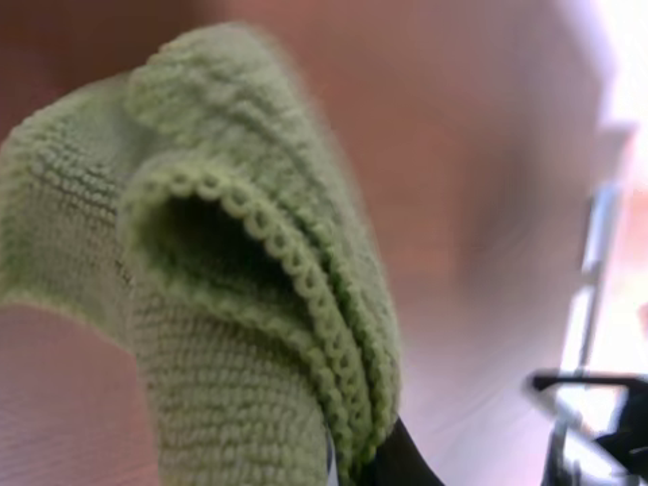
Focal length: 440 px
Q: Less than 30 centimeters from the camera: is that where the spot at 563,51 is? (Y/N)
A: N
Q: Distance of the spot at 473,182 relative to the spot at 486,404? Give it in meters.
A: Roughly 0.313 meters.
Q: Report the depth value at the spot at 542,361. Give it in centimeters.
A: Its depth is about 77.2 centimeters.
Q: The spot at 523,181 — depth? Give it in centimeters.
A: Approximately 55.5 centimeters.
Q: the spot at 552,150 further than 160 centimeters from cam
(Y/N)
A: N
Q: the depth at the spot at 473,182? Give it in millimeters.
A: Close to 435 millimeters.
